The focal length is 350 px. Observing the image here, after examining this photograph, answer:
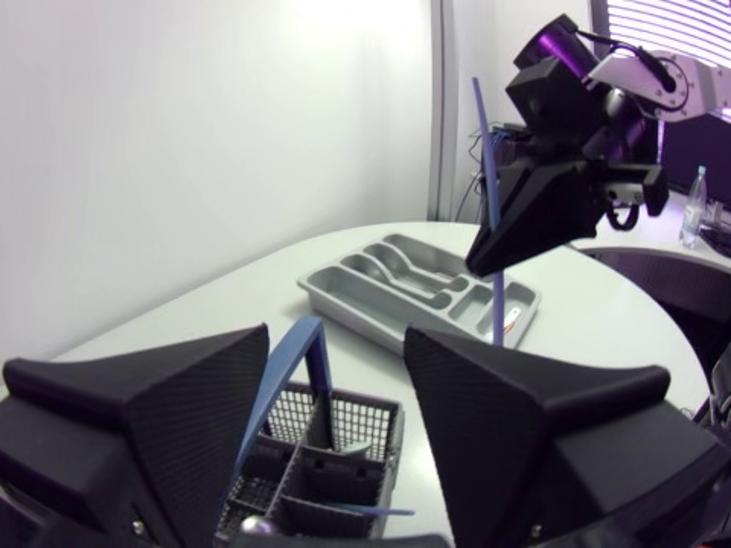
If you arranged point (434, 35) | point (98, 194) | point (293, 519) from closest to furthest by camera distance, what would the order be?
point (293, 519)
point (98, 194)
point (434, 35)

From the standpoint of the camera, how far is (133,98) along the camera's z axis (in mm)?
434

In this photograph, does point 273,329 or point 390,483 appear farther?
point 273,329

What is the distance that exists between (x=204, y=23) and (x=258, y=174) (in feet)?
1.172

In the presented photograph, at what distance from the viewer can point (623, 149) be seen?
0.615 ft

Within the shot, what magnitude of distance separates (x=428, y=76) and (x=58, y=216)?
125.6 centimetres

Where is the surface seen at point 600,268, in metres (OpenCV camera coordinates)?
(0.592, -0.002, 0.722)

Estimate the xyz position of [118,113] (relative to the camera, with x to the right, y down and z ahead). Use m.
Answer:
(-0.414, -0.265, 0.424)

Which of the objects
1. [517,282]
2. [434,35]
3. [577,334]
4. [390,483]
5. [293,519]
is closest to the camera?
[293,519]

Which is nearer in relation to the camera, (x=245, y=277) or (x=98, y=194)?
(x=98, y=194)

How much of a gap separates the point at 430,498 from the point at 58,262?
64.9 centimetres

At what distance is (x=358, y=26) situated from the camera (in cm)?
79.1

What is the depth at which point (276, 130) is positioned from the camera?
2.353 ft

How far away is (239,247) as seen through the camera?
2.444 feet

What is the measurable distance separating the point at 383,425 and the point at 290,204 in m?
0.642

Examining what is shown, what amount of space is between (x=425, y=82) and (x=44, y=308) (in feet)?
4.394

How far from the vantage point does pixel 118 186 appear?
47.3cm

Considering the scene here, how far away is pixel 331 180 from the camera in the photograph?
0.916 meters

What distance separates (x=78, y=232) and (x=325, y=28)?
2.414 feet

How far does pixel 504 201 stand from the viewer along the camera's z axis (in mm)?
203

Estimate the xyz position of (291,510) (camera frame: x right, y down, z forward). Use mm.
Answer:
(-53, 186, 219)

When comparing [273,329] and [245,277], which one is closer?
[273,329]

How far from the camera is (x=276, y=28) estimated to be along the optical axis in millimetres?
604
